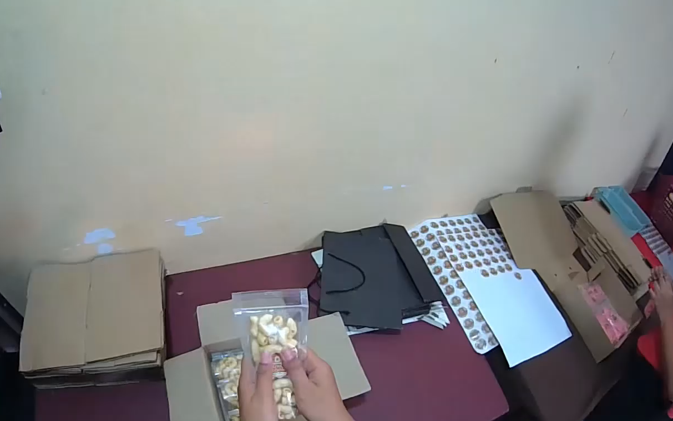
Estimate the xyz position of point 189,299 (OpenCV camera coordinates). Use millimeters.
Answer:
(-392, 232, 826)

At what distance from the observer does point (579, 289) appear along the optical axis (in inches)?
37.66

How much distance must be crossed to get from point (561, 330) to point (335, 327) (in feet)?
2.439

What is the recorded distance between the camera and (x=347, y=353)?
652 millimetres

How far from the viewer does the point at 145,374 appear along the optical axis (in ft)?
1.843

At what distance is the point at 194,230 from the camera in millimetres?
809

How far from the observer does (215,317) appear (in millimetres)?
677

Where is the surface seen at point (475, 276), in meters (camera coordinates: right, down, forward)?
(0.424, 0.190, 0.958)

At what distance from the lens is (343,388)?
0.616m

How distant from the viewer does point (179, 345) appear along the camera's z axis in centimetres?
72.7

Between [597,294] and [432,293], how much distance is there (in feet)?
2.310

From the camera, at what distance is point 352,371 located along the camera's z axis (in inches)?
24.95

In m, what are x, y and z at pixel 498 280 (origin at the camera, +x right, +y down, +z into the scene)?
(0.508, 0.202, 0.959)

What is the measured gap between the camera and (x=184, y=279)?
2.809 feet

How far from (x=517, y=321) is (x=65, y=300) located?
119.6 cm

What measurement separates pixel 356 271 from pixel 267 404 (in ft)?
1.835
